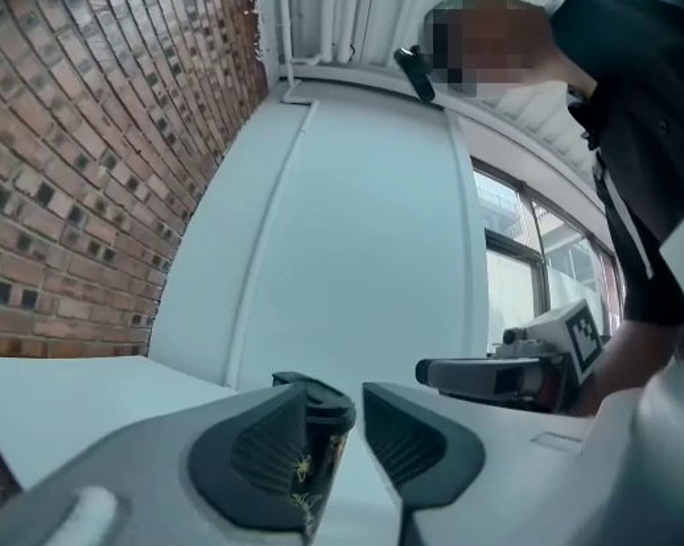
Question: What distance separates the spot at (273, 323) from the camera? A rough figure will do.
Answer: 672 millimetres

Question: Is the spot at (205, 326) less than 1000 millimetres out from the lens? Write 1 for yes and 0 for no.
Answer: 1

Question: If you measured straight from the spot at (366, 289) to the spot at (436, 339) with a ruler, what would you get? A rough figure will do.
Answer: 340 millimetres

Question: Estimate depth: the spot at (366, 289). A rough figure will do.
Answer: 743 millimetres

